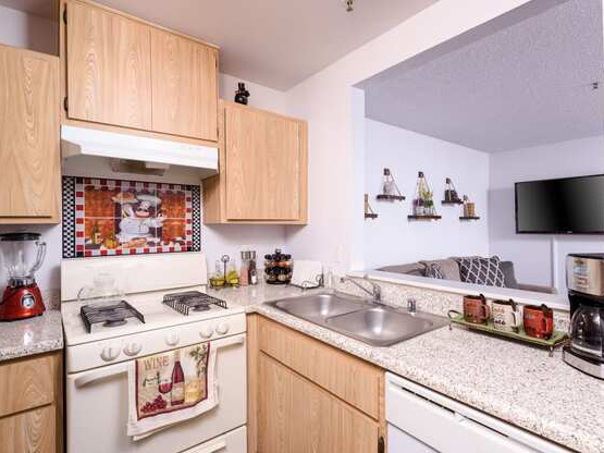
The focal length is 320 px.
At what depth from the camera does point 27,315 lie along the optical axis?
1436 mm

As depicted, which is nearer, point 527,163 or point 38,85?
point 38,85

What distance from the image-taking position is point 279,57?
203cm

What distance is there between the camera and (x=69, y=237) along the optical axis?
1.70m

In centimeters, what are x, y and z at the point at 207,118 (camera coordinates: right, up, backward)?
(-54, 62, -182)

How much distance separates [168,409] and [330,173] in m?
1.56

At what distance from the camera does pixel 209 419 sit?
58.8 inches

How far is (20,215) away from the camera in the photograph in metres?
1.35

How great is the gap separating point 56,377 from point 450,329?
5.09 feet

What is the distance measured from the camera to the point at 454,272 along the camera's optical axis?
351 centimetres

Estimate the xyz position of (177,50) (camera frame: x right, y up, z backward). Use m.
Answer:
(-0.67, 0.96, -1.73)

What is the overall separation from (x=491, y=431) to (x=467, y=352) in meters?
0.30

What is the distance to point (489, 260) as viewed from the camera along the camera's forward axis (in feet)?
12.6

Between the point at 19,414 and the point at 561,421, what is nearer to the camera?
the point at 561,421

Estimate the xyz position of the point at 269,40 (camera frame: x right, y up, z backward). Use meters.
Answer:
(-0.19, 1.08, -1.85)

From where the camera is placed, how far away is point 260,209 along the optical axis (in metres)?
2.08

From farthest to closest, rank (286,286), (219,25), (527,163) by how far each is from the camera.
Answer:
(527,163) → (286,286) → (219,25)

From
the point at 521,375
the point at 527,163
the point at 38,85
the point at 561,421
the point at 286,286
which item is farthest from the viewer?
the point at 527,163

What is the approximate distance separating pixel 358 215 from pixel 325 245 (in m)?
0.32

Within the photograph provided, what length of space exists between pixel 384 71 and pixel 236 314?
154 centimetres

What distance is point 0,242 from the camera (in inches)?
59.5

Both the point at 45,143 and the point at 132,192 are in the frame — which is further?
the point at 132,192

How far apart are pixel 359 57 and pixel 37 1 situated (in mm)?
1659
